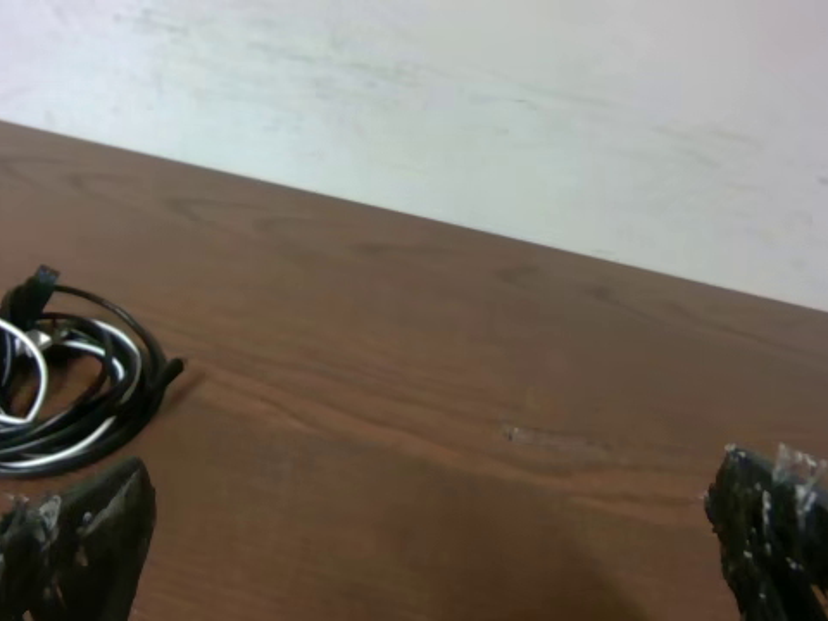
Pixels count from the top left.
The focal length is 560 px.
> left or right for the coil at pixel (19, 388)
left
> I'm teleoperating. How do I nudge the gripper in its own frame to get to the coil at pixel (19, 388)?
0.229 meters to the left, 0.101 meters down and 0.194 meters forward
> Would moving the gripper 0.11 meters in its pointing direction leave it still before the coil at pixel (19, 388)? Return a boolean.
True
